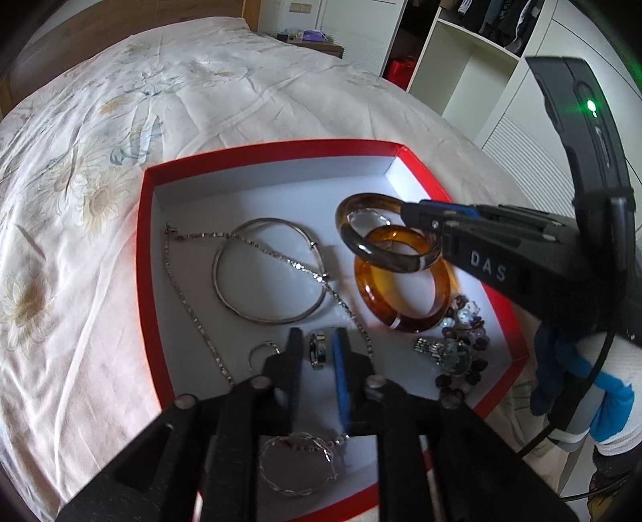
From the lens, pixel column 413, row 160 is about 18.3 centimetres away.
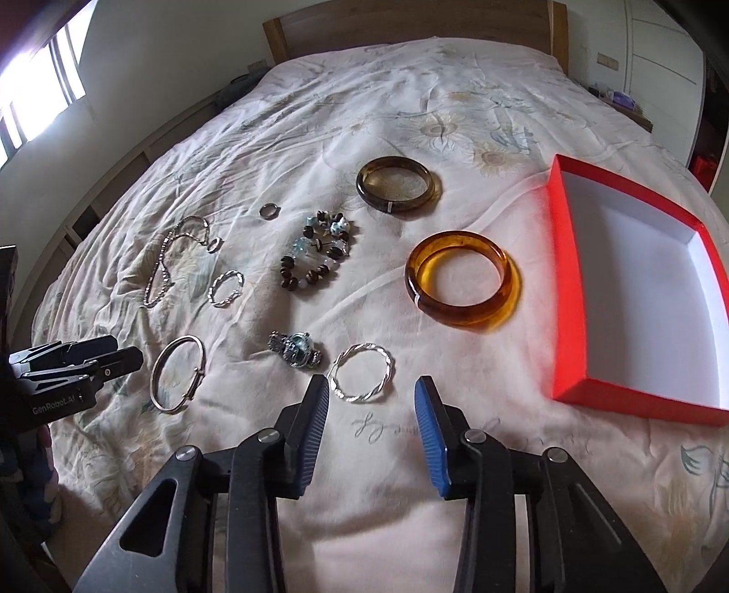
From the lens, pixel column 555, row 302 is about 15.4 centimetres away.
